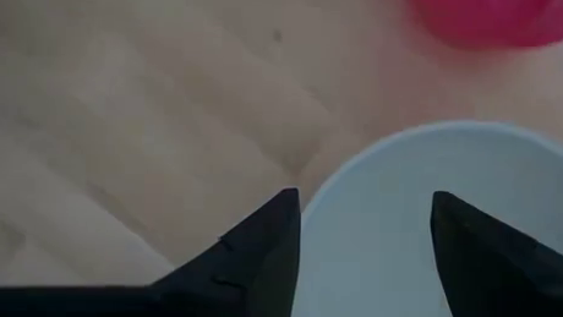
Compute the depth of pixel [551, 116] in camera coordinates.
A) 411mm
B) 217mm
B) 217mm
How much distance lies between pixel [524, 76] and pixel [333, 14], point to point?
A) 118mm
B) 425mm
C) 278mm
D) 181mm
A) 118mm
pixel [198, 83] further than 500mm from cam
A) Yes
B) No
B) No
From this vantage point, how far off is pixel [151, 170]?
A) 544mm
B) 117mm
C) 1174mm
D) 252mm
D) 252mm
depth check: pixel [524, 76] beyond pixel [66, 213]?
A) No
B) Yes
A) No
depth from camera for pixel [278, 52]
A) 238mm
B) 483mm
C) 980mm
A) 238mm
